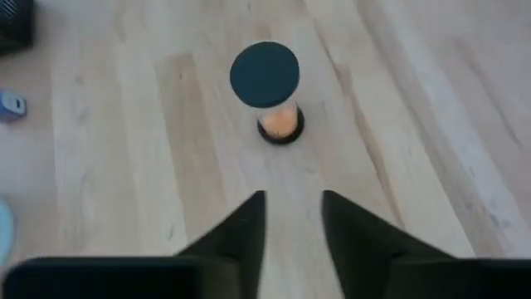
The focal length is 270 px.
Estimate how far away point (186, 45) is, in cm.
29.4
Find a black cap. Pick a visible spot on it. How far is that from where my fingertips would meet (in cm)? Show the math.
Where the fingertips would meet: pixel (292, 199), depth ≈ 11.0 cm
Black cap: pixel (264, 70), depth ≈ 16.3 cm
Forward = object depth − fingertip depth = 16.3 − 11.0 = 5.3 cm
Right of the fingertips ≈ -1.2 cm
Down from the fingertips ≈ -6.9 cm
Distance = √(forward² + right² + down²) = √(5.3² + (-1.2)² + (-6.9)²) = 8.8 cm
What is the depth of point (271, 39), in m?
0.276
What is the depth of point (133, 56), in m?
0.304
